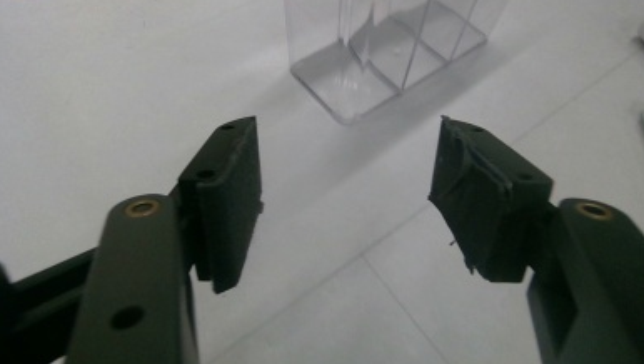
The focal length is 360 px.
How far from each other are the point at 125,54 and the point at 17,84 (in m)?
0.062

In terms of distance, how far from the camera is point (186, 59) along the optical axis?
226mm

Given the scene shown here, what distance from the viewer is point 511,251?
0.085 meters

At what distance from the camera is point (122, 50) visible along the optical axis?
0.750 ft

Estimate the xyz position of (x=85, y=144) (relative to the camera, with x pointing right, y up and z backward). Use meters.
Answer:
(-0.126, 0.020, -0.193)

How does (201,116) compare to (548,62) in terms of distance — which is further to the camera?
(548,62)

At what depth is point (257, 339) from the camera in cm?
14.8

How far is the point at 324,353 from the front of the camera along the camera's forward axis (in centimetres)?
14.6

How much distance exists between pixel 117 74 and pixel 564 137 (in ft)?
0.867

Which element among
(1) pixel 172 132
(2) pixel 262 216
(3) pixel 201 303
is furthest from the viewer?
(1) pixel 172 132

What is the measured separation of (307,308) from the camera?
0.155 m

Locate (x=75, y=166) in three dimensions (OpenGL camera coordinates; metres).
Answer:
(-0.127, 0.008, -0.186)

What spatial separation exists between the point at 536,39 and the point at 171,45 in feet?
0.795

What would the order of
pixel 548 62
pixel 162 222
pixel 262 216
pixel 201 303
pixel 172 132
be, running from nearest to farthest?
pixel 162 222
pixel 201 303
pixel 262 216
pixel 172 132
pixel 548 62

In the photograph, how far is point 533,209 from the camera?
0.080 meters

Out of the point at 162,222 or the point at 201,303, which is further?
the point at 201,303

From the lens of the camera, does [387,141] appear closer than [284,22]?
Yes

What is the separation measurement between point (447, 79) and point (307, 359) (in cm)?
17.6

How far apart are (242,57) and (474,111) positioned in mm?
145

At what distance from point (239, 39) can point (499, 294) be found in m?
0.210

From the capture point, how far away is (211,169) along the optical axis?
0.274ft

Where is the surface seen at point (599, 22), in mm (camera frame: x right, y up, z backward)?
(195, 112, -251)

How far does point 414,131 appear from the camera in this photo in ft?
0.662
